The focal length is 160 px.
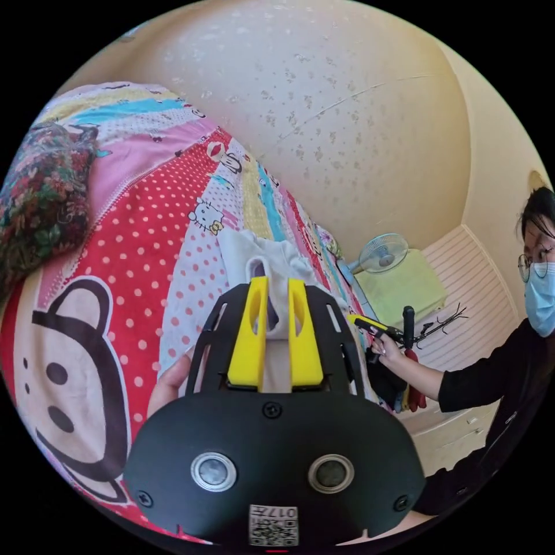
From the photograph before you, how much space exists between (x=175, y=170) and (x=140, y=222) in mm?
210

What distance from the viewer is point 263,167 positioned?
1005mm

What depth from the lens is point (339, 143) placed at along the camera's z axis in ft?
3.04

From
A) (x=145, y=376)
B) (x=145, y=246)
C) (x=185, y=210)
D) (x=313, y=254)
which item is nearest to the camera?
(x=145, y=376)

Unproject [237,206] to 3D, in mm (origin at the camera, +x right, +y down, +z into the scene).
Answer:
(-114, -208, 402)

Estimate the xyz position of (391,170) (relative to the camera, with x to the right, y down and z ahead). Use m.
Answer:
(1.055, -1.075, 1.109)

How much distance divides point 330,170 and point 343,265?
0.86m

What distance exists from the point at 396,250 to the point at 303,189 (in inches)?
37.85

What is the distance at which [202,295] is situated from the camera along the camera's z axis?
201 mm

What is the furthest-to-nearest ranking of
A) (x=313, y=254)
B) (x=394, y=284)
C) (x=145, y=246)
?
(x=394, y=284)
(x=313, y=254)
(x=145, y=246)

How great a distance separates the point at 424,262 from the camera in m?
1.94

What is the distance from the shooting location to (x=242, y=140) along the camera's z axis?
2.766 ft

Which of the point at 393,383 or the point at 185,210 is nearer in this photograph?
the point at 185,210

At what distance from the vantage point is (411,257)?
2061 millimetres

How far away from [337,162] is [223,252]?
1354mm

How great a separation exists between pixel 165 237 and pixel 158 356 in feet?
0.50

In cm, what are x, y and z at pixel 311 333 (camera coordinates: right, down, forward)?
(1.6, 2.6, 8.2)

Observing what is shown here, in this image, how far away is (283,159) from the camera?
3.313ft

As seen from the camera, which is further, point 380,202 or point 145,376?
point 380,202

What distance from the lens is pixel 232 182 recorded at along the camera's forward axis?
45.9 centimetres

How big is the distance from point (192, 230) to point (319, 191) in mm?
1345

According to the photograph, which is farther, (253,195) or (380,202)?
(380,202)

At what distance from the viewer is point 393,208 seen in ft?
4.88
